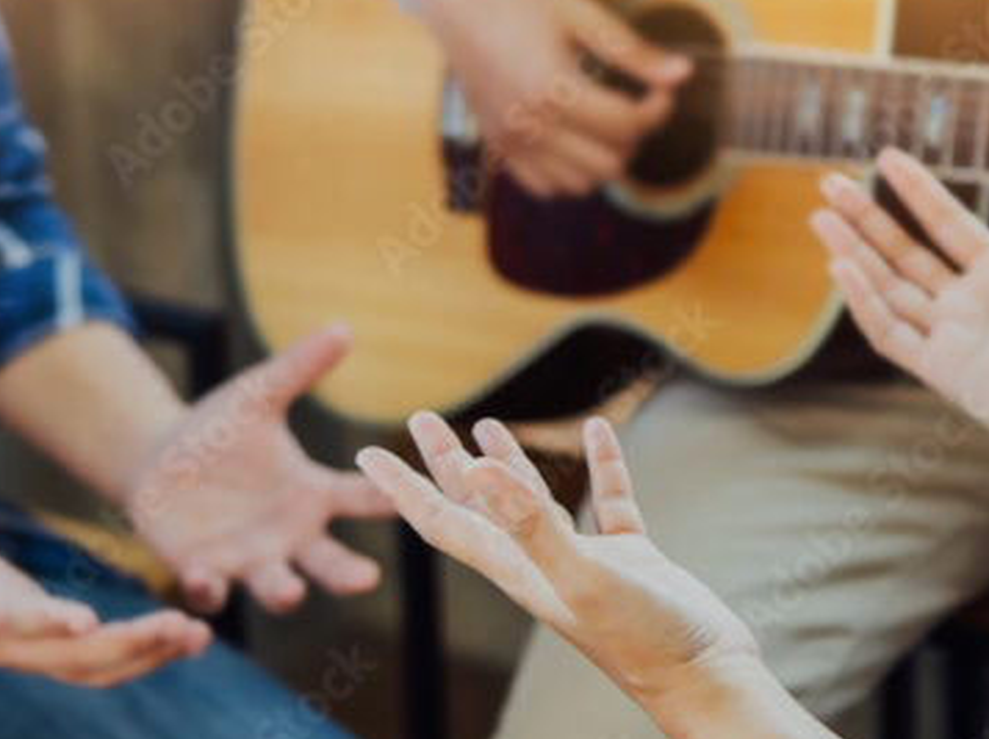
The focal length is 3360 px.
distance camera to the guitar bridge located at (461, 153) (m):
2.126
